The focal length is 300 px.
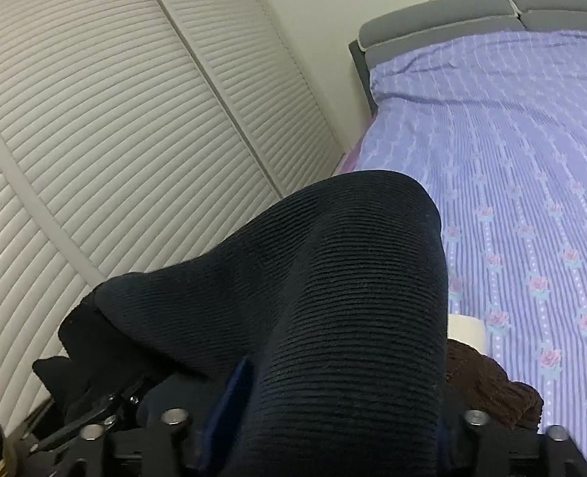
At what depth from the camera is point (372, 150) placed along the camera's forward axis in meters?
0.721

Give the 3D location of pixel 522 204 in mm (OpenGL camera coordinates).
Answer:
(309, 57, -325)

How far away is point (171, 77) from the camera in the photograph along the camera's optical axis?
3.311 ft

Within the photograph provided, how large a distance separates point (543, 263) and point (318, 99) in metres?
1.954

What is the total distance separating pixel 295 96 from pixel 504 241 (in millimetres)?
1658

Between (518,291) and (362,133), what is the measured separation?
1.924 meters

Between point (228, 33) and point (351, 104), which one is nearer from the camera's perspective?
point (228, 33)

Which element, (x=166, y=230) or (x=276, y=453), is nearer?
(x=276, y=453)

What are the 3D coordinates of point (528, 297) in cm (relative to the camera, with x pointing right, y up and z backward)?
(23.6, -5.3, -23.2)

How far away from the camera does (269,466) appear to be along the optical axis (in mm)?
56

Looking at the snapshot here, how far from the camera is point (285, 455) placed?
0.057 metres

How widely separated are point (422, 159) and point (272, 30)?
63.59 inches

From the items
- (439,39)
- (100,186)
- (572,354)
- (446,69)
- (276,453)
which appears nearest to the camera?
(276,453)

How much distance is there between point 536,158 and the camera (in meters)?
0.374

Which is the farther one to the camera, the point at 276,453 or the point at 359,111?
the point at 359,111

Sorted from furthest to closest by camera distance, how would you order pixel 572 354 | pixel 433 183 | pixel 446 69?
1. pixel 446 69
2. pixel 433 183
3. pixel 572 354

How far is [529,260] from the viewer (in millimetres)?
262

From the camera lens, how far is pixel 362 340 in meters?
0.072

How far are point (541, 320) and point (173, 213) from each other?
102.2cm

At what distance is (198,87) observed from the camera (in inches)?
43.79

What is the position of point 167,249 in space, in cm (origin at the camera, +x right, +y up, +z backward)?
(-41.7, -2.8, -93.8)

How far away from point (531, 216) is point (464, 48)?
102.7 cm

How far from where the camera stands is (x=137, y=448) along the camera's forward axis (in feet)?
0.199
